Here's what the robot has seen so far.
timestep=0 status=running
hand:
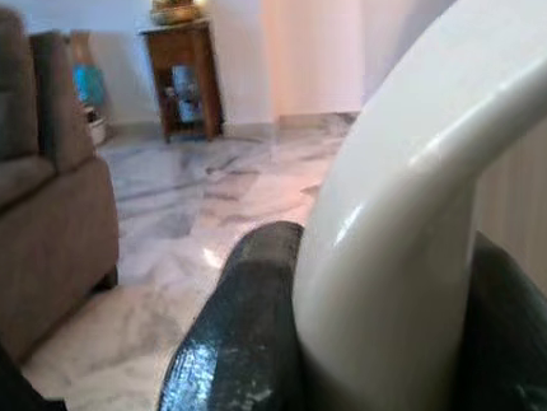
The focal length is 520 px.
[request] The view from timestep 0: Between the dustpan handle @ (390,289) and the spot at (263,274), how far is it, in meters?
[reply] 0.019 m
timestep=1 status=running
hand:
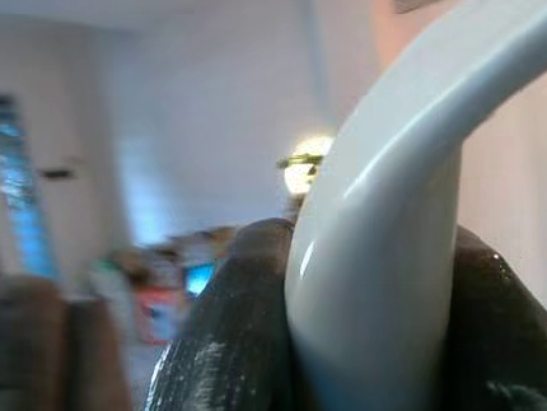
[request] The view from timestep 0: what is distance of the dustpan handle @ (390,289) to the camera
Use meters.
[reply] 0.055 m
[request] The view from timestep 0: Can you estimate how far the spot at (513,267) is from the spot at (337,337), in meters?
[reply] 0.029 m
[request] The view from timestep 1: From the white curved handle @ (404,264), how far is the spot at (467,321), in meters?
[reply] 0.014 m
